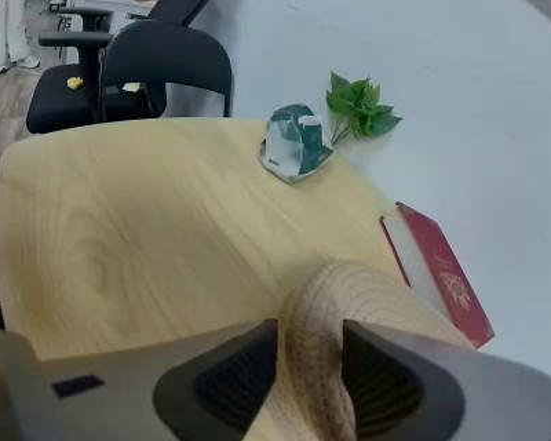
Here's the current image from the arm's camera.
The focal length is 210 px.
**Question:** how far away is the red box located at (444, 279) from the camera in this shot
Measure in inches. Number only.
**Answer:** 10.3

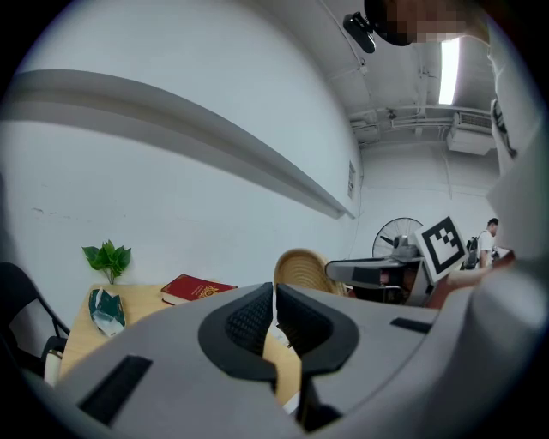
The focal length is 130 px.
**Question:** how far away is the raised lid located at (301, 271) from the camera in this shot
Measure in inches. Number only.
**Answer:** 8.7

